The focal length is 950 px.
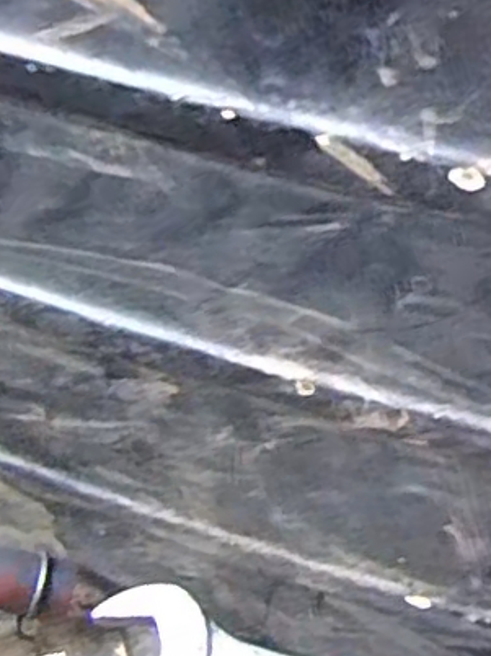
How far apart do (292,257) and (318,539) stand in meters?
0.08

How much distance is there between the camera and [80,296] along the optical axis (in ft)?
0.61

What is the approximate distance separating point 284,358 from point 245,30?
61 millimetres

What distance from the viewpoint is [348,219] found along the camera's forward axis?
15.5 centimetres

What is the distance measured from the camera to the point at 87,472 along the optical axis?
8.91 inches

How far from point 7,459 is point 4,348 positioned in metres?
0.04

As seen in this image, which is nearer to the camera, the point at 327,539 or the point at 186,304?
the point at 186,304

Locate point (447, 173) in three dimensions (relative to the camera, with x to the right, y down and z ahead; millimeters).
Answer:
(29, -22, 143)

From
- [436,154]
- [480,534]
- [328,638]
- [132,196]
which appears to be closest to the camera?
[436,154]

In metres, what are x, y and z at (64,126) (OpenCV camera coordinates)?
(-0.030, -0.032, 0.162)

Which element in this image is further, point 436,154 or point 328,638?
point 328,638

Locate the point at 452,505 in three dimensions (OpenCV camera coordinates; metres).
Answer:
(0.042, 0.036, 0.193)

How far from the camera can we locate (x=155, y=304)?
18.1 cm

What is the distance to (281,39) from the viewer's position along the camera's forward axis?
14.1 centimetres

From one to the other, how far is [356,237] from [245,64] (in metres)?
0.03

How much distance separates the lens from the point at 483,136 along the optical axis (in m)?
0.14

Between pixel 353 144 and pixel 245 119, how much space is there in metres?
0.02

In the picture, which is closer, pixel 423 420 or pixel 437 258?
pixel 437 258

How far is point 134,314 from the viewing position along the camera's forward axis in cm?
18.4

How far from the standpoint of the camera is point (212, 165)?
157 mm

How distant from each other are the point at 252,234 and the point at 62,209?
0.117ft

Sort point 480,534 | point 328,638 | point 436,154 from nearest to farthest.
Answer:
point 436,154 < point 480,534 < point 328,638

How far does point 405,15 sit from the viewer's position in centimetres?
13.3
